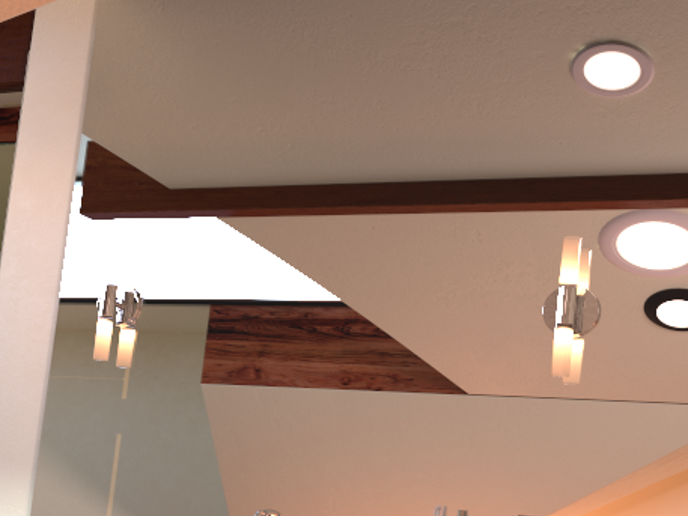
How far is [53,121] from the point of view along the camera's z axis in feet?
13.0

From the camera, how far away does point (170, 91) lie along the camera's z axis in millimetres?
3827

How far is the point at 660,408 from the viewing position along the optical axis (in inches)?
122

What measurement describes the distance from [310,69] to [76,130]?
741mm

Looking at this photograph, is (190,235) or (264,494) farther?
(190,235)

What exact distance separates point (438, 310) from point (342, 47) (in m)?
0.79

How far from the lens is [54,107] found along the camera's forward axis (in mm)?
3974

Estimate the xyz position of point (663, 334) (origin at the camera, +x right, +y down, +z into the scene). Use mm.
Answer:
(729, 181, 3154)

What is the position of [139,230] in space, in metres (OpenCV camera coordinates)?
(-0.57, -0.08, 3.73)

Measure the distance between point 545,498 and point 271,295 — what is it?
898 mm

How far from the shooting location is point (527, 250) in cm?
332

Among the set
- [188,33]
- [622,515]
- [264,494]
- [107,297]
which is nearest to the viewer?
[622,515]

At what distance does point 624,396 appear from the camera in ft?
10.3

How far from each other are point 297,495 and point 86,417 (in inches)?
26.6

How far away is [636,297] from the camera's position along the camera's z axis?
126 inches

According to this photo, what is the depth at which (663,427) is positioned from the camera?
310 cm

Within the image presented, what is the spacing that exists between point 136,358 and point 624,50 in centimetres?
147

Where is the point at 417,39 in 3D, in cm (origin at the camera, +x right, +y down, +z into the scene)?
(19, -56, 360)

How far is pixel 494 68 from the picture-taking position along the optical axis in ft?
11.5

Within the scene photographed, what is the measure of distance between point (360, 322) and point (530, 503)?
0.63 metres

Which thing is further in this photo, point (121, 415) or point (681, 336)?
point (121, 415)

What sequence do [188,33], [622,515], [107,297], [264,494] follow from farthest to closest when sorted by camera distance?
[188,33], [107,297], [264,494], [622,515]
